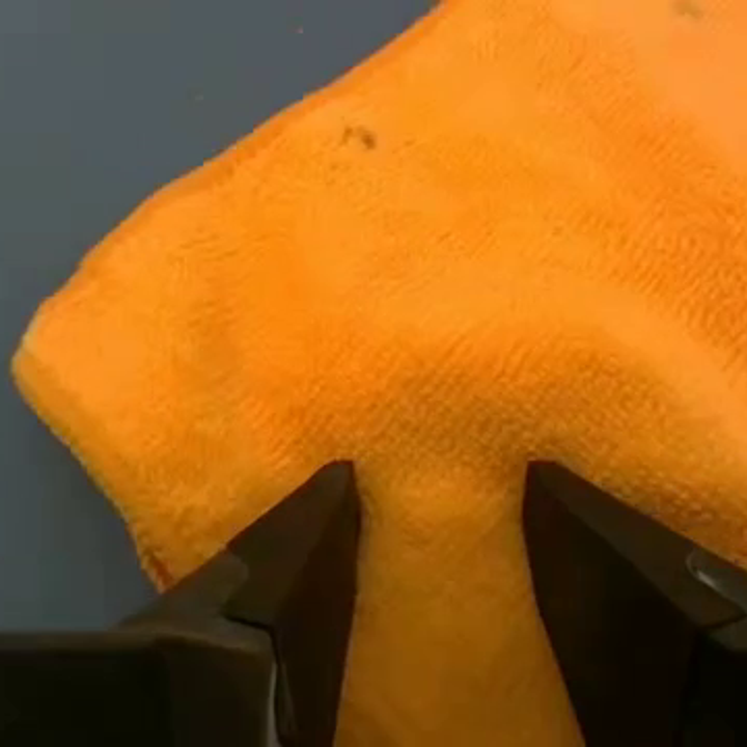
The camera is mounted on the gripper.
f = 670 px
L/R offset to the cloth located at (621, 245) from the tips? Right: 0.032 metres
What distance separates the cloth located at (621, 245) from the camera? Roughly 0.114 metres
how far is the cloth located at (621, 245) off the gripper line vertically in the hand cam Up: 0.038 metres
